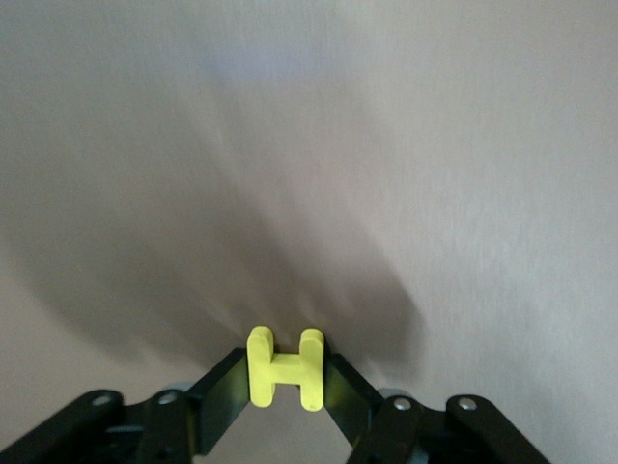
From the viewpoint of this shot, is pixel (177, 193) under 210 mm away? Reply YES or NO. YES.
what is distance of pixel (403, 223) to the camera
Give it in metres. Approximately 0.136 m.
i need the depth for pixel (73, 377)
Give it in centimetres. Approximately 16.2 cm.
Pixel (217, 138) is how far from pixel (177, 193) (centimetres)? Approximately 2.6 cm.
